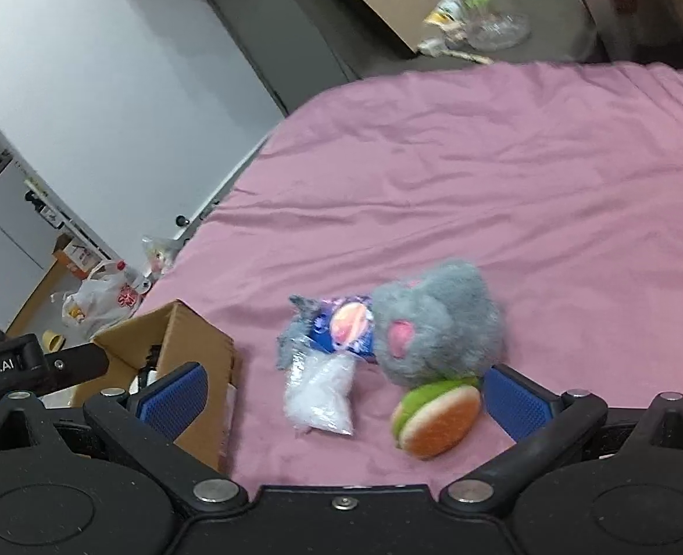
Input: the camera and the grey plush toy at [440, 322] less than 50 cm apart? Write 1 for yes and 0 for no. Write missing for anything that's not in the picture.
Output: 1
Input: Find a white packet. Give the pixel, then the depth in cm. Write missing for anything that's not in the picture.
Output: [321, 394], 30.4 cm
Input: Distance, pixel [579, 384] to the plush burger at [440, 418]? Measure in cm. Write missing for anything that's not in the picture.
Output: 9.5 cm
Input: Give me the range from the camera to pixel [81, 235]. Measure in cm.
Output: 151.8 cm
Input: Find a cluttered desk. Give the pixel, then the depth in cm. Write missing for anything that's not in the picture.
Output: missing
